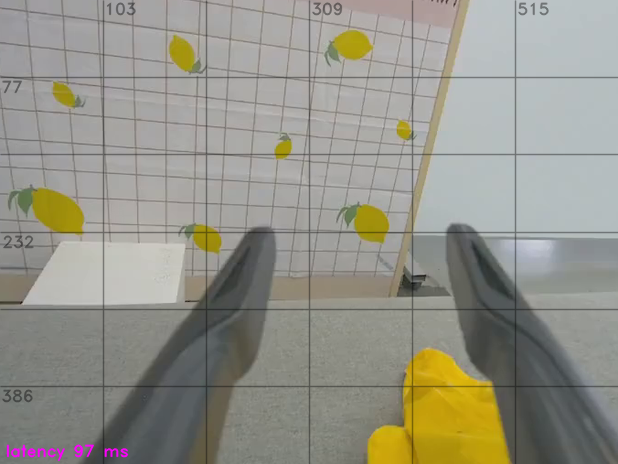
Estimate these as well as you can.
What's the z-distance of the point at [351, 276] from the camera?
Close to 40.6 inches.

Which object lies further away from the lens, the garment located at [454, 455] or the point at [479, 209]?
It would be the point at [479, 209].

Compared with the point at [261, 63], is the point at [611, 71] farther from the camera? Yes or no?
yes

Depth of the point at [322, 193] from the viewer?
Maybe 35.8 inches.

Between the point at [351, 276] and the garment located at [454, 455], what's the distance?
That's roughly 31.7 inches.

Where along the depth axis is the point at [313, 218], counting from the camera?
That's 36.8 inches.

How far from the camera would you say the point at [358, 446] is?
Looks like 11.2 inches.

